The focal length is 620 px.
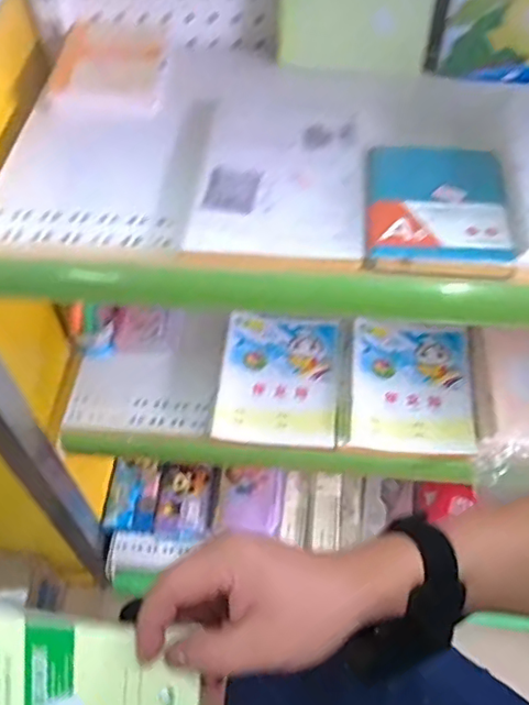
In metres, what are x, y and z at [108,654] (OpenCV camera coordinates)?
(-0.081, 0.158, 0.309)

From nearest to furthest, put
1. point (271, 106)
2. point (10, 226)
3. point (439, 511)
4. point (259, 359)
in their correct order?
point (10, 226)
point (271, 106)
point (259, 359)
point (439, 511)

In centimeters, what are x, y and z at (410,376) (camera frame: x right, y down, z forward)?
(17.7, 3.2, 75.8)

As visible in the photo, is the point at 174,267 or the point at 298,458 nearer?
the point at 174,267

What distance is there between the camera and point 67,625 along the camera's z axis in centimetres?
31.4

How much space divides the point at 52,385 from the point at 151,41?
1.395 feet

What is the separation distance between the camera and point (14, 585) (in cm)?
107.1

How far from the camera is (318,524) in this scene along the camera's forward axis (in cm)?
94.5

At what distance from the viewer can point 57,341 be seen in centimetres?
81.3

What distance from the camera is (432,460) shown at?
682 mm

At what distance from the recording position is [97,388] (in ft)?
2.559

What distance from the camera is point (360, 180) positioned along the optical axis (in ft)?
1.803

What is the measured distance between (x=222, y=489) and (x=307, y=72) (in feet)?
1.946

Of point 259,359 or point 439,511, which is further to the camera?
point 439,511

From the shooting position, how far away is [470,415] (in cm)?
71.6

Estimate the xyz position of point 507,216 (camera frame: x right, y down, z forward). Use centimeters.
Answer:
(19.0, -10.4, 50.2)

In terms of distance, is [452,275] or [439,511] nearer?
[452,275]

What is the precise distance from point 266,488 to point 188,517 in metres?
0.130

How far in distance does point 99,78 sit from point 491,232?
405 millimetres

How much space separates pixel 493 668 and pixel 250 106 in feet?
2.140

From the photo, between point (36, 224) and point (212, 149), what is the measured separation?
0.168 meters

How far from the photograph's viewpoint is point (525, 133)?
21.54 inches

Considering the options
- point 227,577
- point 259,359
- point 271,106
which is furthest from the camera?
point 259,359
